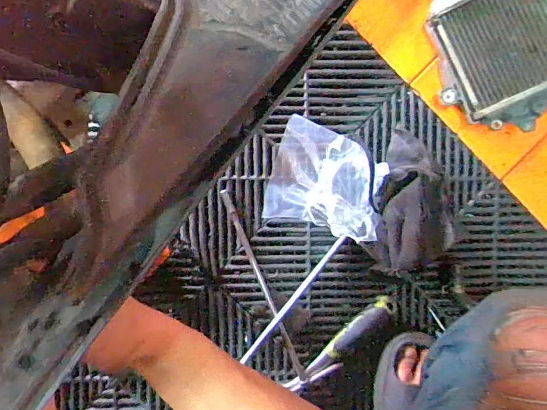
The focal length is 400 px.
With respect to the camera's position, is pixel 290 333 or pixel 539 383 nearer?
pixel 539 383

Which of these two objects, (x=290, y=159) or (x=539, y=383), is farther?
(x=290, y=159)

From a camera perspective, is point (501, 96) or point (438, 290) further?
point (438, 290)

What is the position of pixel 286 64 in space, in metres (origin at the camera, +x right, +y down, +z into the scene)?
(0.006, -0.062, 0.178)

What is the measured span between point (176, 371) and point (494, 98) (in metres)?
0.498

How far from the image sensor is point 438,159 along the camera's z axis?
0.618 metres

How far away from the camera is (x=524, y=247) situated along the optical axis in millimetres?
631

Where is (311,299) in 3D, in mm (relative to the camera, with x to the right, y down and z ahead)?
(58, 144, 614)

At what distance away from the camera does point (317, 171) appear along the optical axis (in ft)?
1.796

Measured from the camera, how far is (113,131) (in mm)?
141

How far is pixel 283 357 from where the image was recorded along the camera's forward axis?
609 mm

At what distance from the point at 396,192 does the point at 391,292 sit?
6.47 inches

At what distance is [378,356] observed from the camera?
606 millimetres

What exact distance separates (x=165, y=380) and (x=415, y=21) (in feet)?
1.858

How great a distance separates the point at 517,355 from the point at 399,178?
0.307 meters

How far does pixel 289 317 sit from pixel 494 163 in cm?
43.6

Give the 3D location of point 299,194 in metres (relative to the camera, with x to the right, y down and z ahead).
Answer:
(0.035, -0.014, 0.537)

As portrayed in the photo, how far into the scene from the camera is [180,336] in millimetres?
338

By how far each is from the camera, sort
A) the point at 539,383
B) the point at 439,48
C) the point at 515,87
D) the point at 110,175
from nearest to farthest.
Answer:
the point at 110,175
the point at 539,383
the point at 515,87
the point at 439,48

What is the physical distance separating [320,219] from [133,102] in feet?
1.411

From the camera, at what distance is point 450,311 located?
0.623m

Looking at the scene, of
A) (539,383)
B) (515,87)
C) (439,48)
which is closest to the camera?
(539,383)

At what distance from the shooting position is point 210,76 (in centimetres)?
16.3
